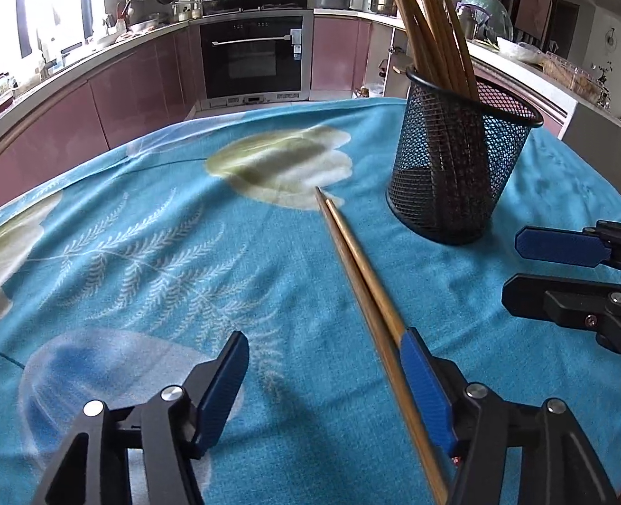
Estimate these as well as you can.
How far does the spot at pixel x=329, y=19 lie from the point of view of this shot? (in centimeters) 163.9 cm.
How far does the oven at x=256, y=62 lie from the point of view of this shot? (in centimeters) 187.7 cm.
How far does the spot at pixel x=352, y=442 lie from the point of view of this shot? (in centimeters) 10.5 cm.
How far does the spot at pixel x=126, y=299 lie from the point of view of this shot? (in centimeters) 14.6 cm.
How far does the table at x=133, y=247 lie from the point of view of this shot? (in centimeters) 16.9 cm.
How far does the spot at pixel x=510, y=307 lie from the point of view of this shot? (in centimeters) 9.5 cm.
